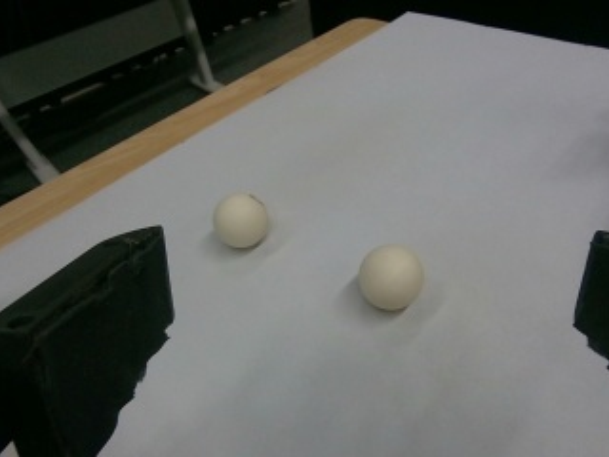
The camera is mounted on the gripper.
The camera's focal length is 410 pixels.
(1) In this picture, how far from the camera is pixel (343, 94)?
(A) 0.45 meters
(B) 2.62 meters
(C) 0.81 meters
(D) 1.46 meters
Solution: A
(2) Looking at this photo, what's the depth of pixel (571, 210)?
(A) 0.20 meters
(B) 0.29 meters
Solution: B
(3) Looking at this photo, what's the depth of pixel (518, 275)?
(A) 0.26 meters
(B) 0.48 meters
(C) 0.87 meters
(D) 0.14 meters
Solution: A
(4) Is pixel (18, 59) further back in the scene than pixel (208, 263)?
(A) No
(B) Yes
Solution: B
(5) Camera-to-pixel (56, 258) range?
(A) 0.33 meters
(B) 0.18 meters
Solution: A
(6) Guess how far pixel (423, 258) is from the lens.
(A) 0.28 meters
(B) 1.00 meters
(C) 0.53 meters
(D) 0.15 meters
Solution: A
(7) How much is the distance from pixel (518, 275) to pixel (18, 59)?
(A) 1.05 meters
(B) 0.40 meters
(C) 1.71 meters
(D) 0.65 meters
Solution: C
